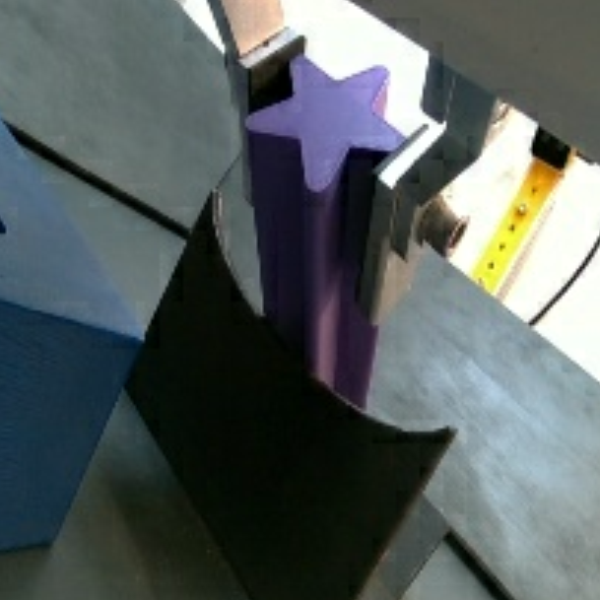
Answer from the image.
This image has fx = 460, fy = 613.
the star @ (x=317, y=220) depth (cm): 11.4
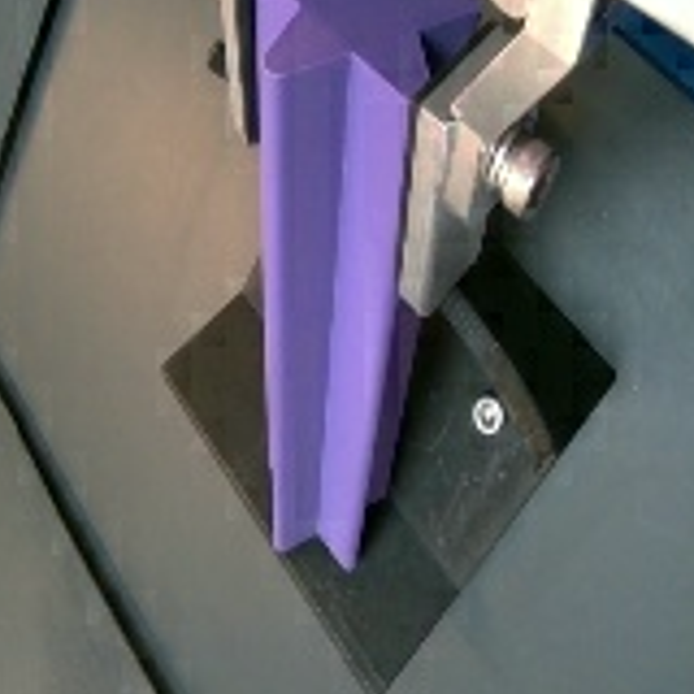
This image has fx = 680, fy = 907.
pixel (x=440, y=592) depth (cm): 23.7
